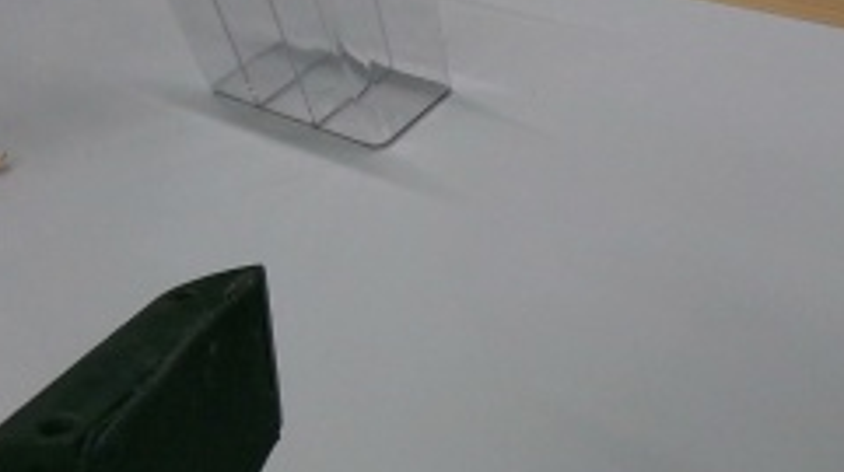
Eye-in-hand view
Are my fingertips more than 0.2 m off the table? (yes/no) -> no
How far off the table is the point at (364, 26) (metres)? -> 0.058 m
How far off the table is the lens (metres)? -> 0.207 m
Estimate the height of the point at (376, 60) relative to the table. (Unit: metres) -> 0.041 m
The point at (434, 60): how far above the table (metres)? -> 0.023 m
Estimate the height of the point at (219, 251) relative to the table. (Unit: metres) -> 0.000 m
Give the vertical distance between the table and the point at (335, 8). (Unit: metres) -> 0.071 m
